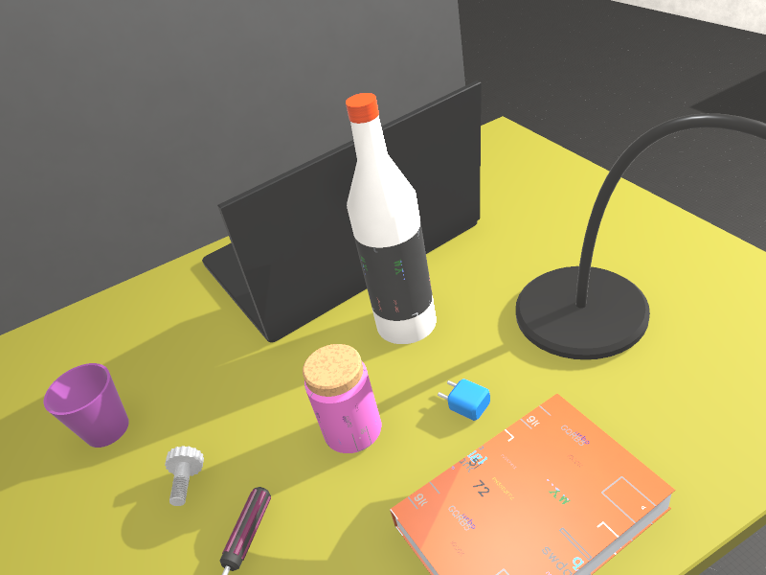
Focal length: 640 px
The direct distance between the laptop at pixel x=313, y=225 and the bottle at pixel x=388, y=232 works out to 11.6 centimetres.
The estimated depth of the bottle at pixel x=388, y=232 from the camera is 67.2 centimetres.
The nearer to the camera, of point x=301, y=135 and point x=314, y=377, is point x=314, y=377.
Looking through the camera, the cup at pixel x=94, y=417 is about 70.1 centimetres away.
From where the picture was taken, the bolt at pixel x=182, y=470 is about 66.2 centimetres away.
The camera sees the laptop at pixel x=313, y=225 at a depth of 74.7 centimetres.
